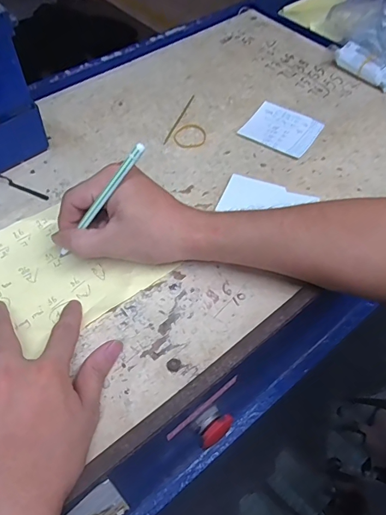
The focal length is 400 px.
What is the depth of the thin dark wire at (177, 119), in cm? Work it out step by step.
Edge pixels: (194, 95), (164, 143)
Physical span ≈ 7.2 cm
Span in pixels = √((194 − 164)² + (143 − 95)²) = 57 px
Distance = focal length × physical span ÷ span in pixels = 400 × 7.2 ÷ 57 = 50.5 cm
